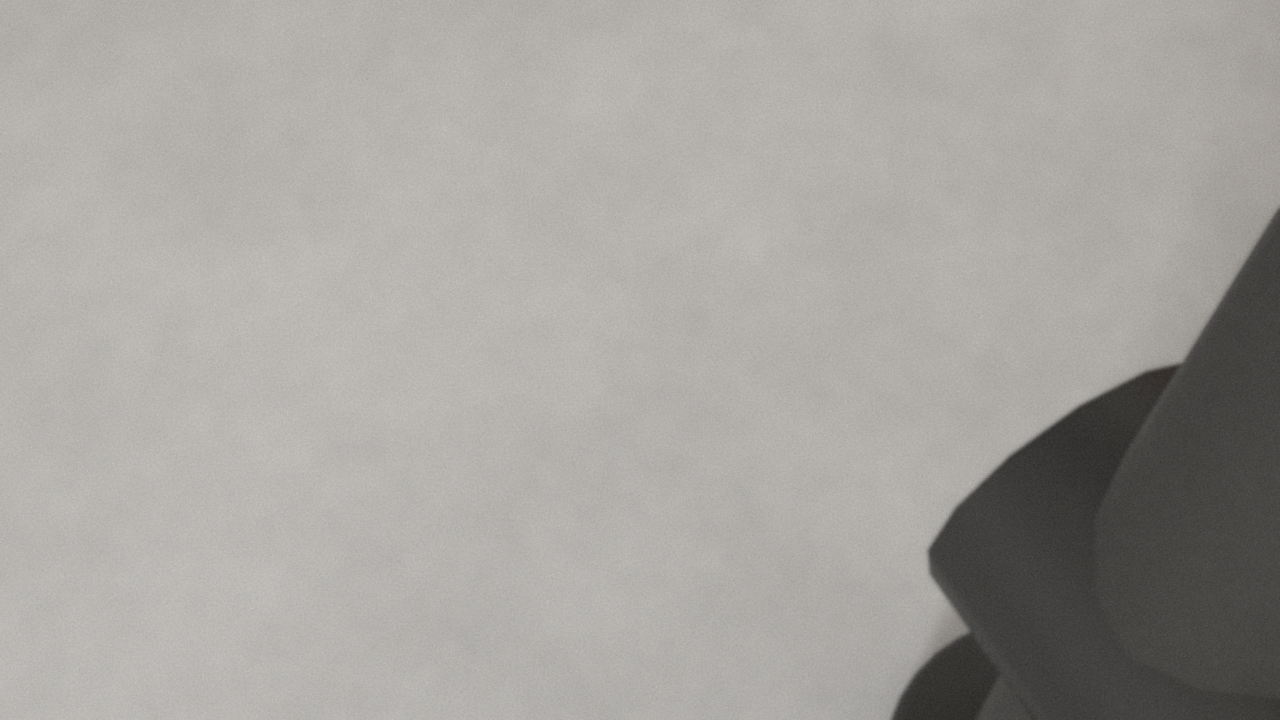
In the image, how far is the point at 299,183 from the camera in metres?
0.634

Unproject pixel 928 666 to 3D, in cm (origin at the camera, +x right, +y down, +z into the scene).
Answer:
(9.3, 9.9, 48.2)

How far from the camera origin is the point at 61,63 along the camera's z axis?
67.3cm

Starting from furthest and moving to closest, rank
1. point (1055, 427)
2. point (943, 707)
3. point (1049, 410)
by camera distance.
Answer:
1. point (1049, 410)
2. point (943, 707)
3. point (1055, 427)

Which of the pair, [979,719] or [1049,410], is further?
[1049,410]

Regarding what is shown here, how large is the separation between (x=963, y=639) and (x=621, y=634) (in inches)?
4.66

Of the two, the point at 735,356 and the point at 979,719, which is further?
the point at 735,356

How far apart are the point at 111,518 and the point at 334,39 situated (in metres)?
0.249

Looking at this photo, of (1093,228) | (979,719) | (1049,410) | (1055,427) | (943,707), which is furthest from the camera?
(1093,228)

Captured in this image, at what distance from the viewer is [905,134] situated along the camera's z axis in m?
0.646

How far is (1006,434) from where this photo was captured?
56.5cm

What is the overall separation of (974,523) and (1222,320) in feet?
0.315

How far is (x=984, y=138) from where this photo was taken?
64.4 centimetres

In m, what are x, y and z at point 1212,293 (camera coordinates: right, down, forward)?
(0.230, -0.027, 0.599)

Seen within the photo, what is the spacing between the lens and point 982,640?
0.363 metres

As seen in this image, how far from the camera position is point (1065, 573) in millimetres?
330

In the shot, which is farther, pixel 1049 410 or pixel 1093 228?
pixel 1093 228

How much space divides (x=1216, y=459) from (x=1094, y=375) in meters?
0.319

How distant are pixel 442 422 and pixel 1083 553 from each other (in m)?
0.299

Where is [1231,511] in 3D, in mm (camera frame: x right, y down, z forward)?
(107, 27, 269)

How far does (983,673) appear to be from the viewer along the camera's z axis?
47.8 centimetres

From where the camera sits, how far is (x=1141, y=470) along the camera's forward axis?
301mm

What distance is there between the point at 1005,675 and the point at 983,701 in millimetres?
118
